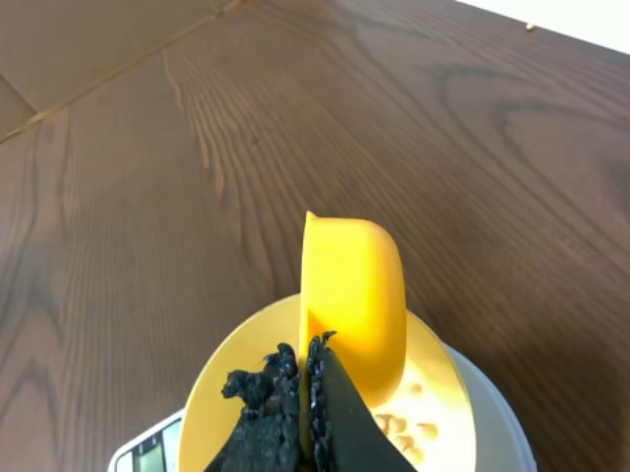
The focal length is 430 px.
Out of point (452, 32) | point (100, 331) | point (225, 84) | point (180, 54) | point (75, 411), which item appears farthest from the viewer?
point (180, 54)

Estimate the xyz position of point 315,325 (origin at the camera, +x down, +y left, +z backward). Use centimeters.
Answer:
(2.4, 0.0, -11.4)

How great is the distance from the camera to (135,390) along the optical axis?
30.4cm

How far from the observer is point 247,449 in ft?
0.201

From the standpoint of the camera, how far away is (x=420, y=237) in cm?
30.8

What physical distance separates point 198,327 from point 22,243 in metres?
0.326

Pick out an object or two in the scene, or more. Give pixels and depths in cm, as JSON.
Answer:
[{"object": "bowl", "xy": [450, 392], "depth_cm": 15.3}]

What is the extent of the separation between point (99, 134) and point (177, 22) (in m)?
0.282

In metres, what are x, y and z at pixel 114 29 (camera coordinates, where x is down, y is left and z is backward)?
(-0.365, 0.353, -0.724)

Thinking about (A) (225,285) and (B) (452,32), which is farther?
(B) (452,32)

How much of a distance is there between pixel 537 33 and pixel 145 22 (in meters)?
0.637

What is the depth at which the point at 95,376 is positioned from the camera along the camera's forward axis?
32.5cm

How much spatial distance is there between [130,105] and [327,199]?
1.480 feet

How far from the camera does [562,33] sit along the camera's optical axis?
1.311 feet

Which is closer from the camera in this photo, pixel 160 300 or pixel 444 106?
pixel 160 300

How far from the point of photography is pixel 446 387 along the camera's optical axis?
0.155 meters

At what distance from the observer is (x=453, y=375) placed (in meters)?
0.156

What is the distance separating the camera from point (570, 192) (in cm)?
29.1
